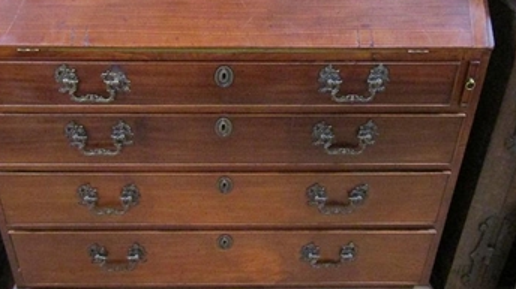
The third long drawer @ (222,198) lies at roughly 117.3 centimetres from the camera.
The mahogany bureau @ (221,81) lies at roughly 104.7 centimetres from the camera.
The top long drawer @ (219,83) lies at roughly 104.9 centimetres from the camera.
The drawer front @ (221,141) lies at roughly 111.2 centimetres from the camera.
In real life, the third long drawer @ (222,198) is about 87.1 centimetres long.
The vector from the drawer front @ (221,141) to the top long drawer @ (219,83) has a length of 12.6 centimetres.
